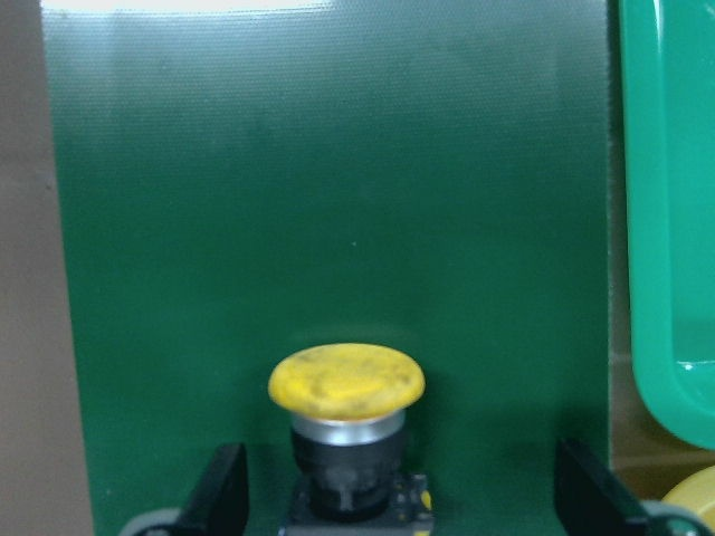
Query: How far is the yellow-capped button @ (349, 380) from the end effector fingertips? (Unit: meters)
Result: 0.047 m
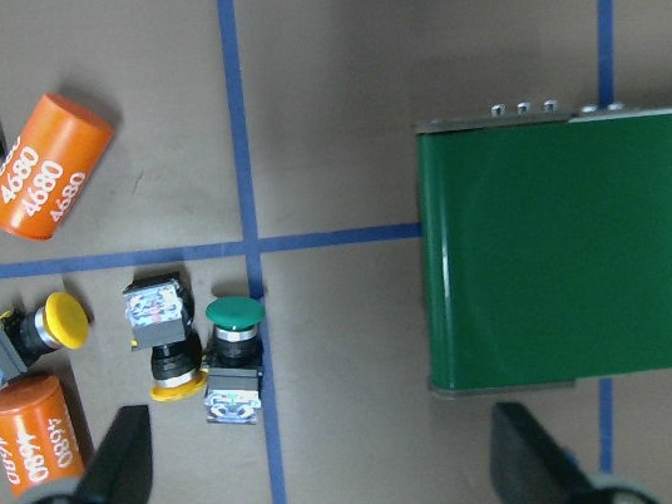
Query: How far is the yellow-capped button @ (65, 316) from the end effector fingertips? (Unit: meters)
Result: 0.259 m
